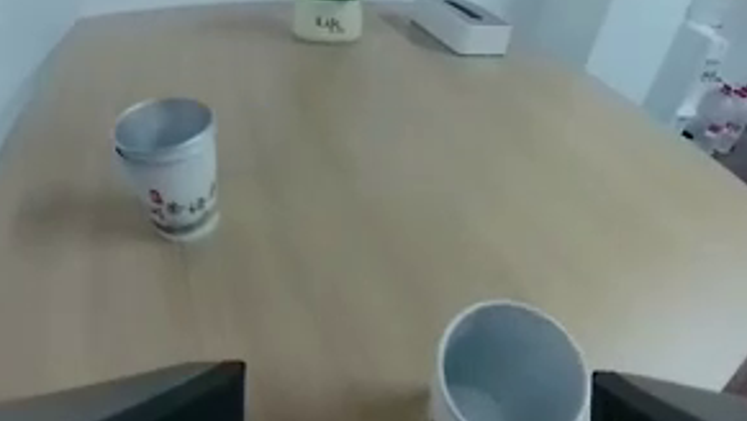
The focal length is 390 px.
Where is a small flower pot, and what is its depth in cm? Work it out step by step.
Pixel: (319, 19)
Edge pixels: (293, 20), (360, 20)
Size in pixels = 360 - 293 = 67 px
True size ≈ 11.5 cm
Distance = focal length × true size / size in pixels = 390 × 11.5 / 67 = 66.9 cm
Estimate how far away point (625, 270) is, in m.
0.351
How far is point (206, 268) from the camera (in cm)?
27.9
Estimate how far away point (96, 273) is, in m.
0.251
